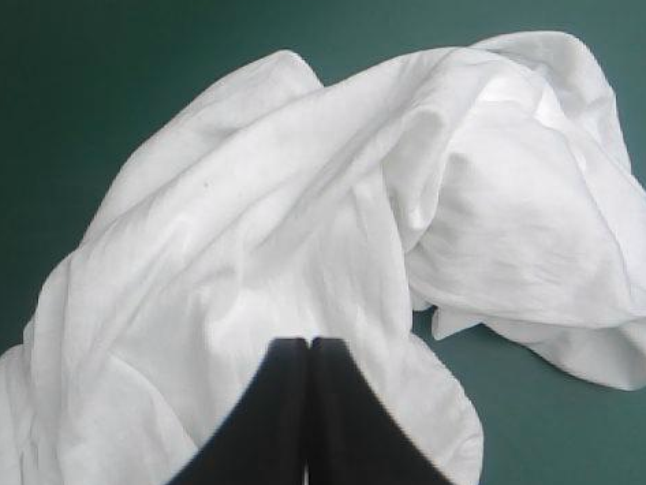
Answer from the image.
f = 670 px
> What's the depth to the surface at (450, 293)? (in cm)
32.3cm, roughly.
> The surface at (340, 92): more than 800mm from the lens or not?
No.
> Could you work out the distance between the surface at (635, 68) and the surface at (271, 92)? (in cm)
About 19.2cm.
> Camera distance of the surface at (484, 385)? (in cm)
The camera is 33.1cm from the surface at (484, 385).
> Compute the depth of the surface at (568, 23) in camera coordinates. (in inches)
I'd estimate 14.2in.
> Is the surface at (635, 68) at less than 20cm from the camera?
No.
